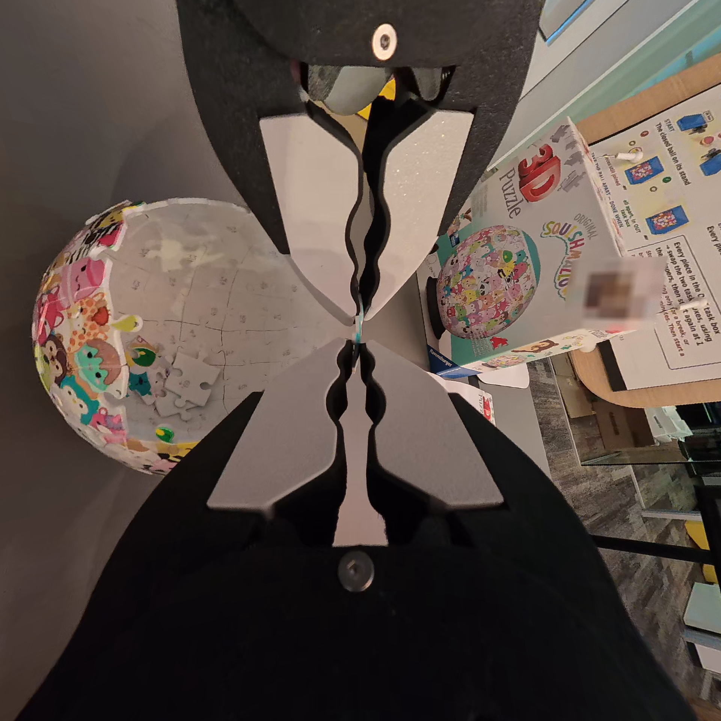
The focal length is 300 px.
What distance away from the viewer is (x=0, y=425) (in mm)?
146

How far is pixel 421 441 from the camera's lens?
0.259ft

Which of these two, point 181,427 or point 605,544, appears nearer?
point 181,427

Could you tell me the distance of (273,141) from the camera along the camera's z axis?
8.3 cm

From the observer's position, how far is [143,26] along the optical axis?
253mm

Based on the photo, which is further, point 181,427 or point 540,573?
point 181,427

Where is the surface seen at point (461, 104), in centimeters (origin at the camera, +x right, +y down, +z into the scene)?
(3.0, -7.6, 9.0)

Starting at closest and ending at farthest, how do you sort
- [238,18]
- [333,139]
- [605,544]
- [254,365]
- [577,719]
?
[577,719]
[238,18]
[333,139]
[254,365]
[605,544]

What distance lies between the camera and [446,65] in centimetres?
7.8

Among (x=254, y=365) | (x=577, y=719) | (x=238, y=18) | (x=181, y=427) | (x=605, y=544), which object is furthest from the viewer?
(x=605, y=544)

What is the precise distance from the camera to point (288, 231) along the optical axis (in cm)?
10.3

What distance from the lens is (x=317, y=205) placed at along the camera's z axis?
9.9cm

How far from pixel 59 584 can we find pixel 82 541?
1.8 centimetres

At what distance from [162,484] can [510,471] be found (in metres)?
0.080

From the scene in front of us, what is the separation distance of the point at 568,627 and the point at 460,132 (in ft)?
0.399

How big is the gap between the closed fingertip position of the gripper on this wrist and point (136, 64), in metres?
0.303

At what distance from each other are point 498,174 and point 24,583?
1.496 feet

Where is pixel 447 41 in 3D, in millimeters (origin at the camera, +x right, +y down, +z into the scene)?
(21, -78, 74)

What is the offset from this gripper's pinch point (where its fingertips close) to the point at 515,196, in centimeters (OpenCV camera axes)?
(15.4, -15.5, 15.3)

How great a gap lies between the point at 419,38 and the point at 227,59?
0.148ft

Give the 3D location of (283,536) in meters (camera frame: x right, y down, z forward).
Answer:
(-0.015, 0.034, 0.058)

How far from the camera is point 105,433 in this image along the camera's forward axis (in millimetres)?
100

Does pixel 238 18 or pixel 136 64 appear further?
pixel 136 64

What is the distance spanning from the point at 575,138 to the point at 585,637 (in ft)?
1.159

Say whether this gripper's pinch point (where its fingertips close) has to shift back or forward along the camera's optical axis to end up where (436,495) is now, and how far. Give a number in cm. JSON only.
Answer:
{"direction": "back", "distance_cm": 7.9}

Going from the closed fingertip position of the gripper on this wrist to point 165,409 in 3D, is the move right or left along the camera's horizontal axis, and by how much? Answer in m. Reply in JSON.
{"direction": "left", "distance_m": 0.067}

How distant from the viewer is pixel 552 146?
10.81 inches
